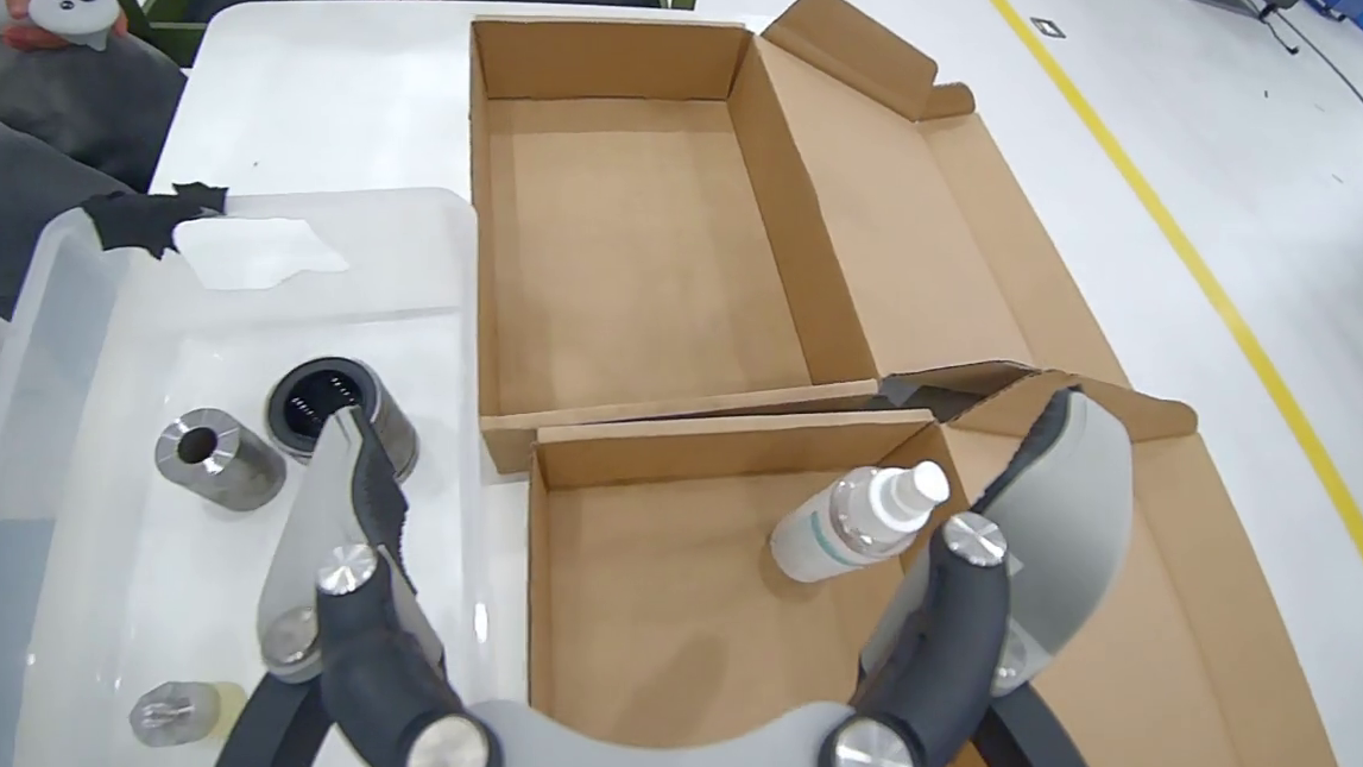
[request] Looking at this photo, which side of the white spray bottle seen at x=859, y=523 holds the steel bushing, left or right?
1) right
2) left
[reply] 2
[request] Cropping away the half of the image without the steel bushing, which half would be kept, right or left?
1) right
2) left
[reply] 2
